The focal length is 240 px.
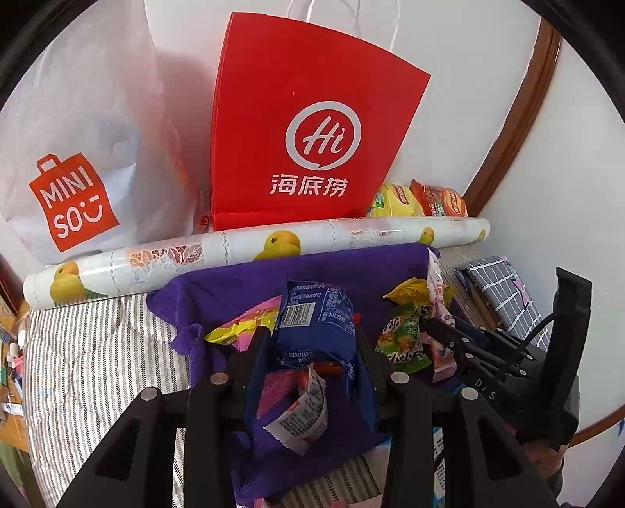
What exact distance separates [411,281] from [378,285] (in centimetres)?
4.7

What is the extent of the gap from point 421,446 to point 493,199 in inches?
29.96

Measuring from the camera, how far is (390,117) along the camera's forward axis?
0.220 meters

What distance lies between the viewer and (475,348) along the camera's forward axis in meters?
0.150

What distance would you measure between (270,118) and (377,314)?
0.808 feet

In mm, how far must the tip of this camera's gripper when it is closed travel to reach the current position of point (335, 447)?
117

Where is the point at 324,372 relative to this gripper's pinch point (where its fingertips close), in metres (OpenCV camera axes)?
(0.016, 0.064, 0.087)

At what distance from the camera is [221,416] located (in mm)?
62

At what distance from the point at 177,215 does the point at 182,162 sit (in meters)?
0.059

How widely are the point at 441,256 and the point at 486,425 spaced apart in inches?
16.84

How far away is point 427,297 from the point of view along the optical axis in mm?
266

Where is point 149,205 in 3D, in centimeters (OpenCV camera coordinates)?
(-15.3, -6.3, 19.0)

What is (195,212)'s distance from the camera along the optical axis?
0.888 feet

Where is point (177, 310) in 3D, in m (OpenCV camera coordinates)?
(-0.115, 0.035, 0.189)

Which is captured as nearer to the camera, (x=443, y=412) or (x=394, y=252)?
(x=443, y=412)

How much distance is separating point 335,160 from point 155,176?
19.1 cm

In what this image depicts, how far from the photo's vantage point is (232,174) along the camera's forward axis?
22.6 cm

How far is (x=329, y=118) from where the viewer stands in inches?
8.04

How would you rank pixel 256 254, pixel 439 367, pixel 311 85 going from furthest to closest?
pixel 256 254, pixel 439 367, pixel 311 85

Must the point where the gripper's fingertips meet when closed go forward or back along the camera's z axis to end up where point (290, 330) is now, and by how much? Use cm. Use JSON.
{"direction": "back", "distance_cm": 2.1}

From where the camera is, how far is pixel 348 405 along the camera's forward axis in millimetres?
202

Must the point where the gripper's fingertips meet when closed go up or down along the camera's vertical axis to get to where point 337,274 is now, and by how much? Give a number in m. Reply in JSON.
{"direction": "up", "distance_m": 0.030}

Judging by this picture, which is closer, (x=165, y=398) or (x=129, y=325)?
(x=165, y=398)

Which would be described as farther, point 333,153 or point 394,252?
point 394,252

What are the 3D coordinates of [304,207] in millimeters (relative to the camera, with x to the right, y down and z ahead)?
(-4, -80, 295)

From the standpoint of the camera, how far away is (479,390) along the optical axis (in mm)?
117

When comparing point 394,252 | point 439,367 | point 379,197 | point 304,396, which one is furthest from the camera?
point 379,197
